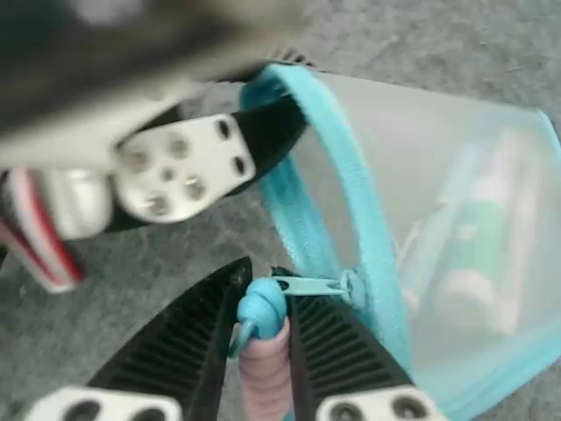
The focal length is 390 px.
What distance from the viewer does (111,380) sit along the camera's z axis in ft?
0.255

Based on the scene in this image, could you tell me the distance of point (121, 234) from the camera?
0.744 feet

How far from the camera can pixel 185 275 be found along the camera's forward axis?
0.760 ft

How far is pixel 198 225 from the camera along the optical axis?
23.5 centimetres

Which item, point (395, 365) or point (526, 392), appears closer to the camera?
point (395, 365)

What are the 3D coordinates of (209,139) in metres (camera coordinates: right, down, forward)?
(-0.019, -0.017, 0.095)

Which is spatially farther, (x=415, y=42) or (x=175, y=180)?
(x=415, y=42)

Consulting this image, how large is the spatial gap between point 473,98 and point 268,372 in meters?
0.242

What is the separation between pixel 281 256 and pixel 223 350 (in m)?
0.141

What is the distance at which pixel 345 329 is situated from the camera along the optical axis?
0.099 meters

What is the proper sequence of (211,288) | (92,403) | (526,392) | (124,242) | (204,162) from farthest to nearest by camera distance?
(526,392) → (124,242) → (211,288) → (204,162) → (92,403)

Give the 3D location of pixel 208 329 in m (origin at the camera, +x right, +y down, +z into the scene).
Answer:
(-0.020, 0.029, 0.098)

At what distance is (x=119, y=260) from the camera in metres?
0.227

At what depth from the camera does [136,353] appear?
0.086m

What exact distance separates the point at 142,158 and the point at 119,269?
0.537 ft

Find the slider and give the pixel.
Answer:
(351, 282)

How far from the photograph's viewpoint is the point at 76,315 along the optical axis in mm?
221

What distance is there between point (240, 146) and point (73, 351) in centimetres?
18.4
